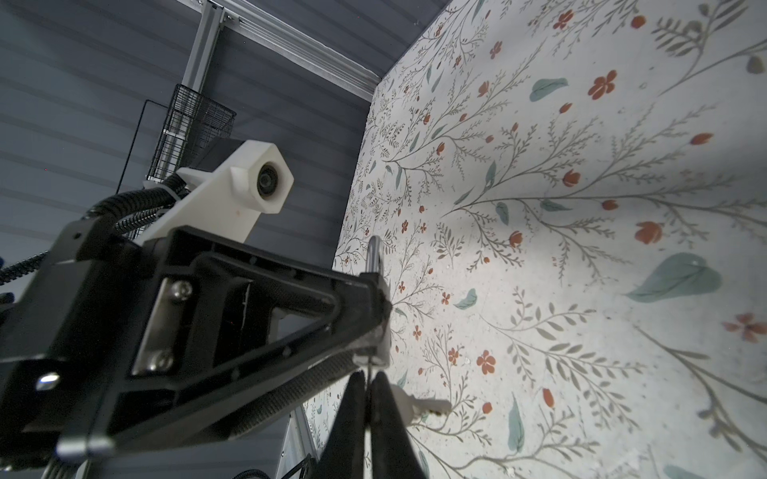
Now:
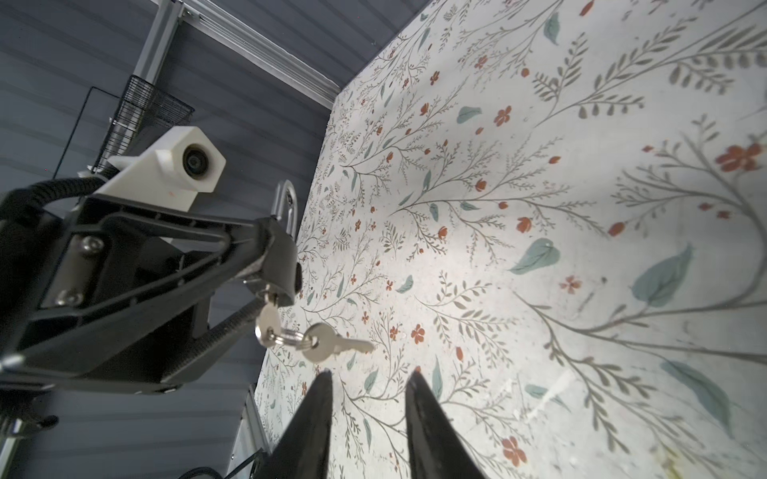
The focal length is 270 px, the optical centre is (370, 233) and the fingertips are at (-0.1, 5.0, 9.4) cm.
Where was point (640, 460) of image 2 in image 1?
out of view
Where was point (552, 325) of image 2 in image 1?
[712, 384]
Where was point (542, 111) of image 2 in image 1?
[673, 72]
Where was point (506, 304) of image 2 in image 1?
[622, 342]
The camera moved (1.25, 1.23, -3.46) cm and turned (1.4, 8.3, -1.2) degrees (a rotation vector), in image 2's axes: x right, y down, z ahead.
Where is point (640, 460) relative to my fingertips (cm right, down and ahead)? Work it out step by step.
Match in image 1: out of view, so can't triangulate
Depth: about 12.3 cm
Right of the camera: about 12.4 cm
Down from the camera: about 9.7 cm
From the fingertips = (right, down, depth) - fingertips = (12.4, 9.7, 12.3) - (-0.1, 5.0, 9.4) = (12.5, 4.7, 2.9) cm
Would closing now pinch that exact spot? no
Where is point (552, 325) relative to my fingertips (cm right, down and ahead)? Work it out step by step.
Match in image 1: (712, 384)
Lens distortion: small
Corrected for the turn = (712, 384) rotated by (-1.4, -8.3, 1.2) degrees = (626, 375)
Disparity in x = 626 - 552 = 74 px
Pixels from centre = 626 - 370 = 256 px
Depth = (focal length * move right - pixels from centre * move ahead) / disparity = (270 * 1.25 - 256 * (-3.46)) / 74 = (337.5 - (-885.76)) / 74 = 1223.26 / 74 = 16.5 cm
Right of the camera: about 11.2 cm
Down from the camera: about 5.3 cm
From the fingertips = (right, down, depth) - fingertips = (11.2, 5.3, 16.5) - (-0.1, 5.0, 9.4) = (11.3, 0.3, 7.1) cm
Would closing now pinch that exact spot? no
